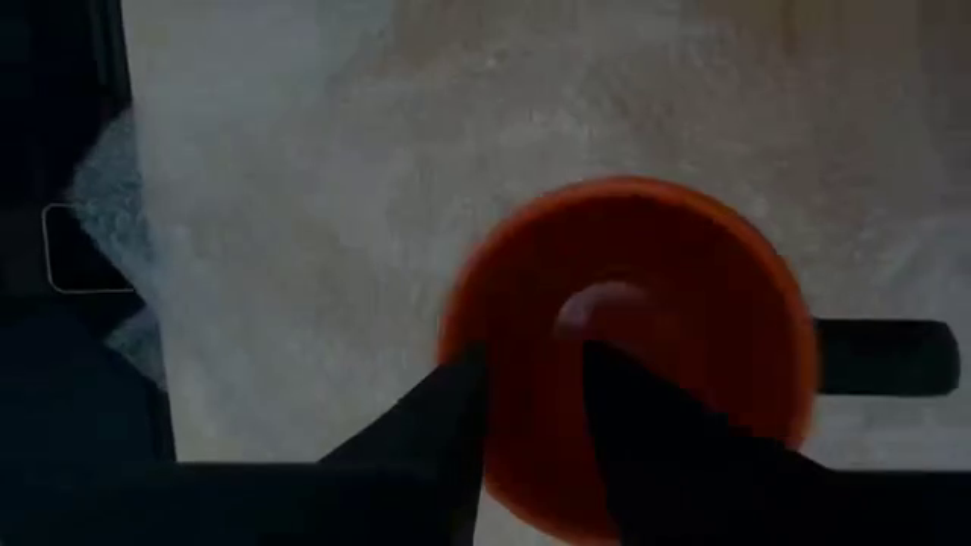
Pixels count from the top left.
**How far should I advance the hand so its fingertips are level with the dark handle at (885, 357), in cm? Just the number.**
8.0

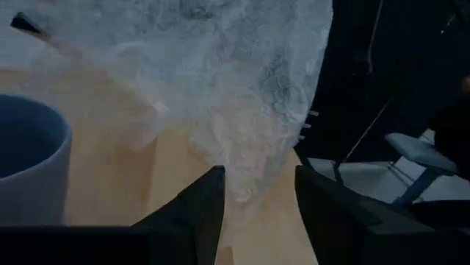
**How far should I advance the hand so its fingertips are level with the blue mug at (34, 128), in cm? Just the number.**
6.8

